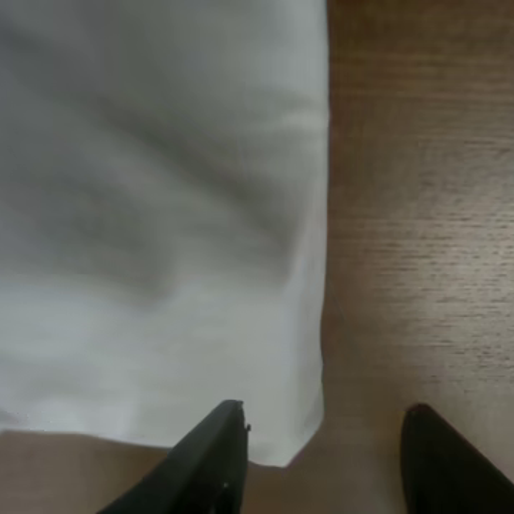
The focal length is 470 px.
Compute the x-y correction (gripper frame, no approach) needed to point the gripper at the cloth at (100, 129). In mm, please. left: 60 mm / up: 50 mm
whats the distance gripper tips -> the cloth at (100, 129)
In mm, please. 96 mm
